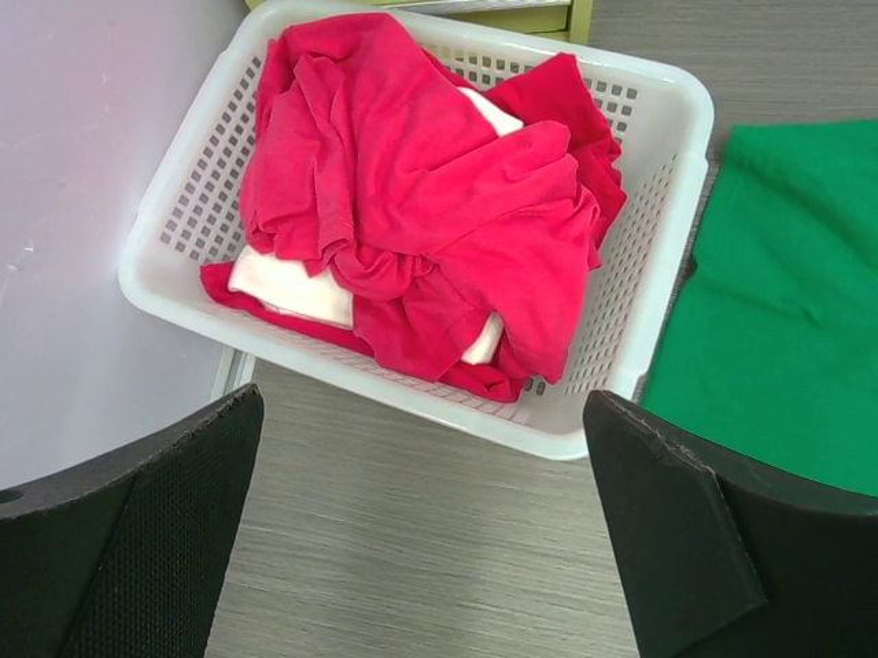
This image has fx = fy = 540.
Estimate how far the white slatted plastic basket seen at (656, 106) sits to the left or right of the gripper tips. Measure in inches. 5.9 in to the right
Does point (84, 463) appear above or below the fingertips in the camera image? below
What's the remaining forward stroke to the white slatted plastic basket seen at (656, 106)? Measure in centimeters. approximately 26.0 cm
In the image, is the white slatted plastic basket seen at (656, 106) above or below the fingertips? above
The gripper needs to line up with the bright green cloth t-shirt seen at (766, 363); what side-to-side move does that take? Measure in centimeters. 23.8 cm to the right
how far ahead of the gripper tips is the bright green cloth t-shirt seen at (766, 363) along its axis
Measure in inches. approximately 5.7 in
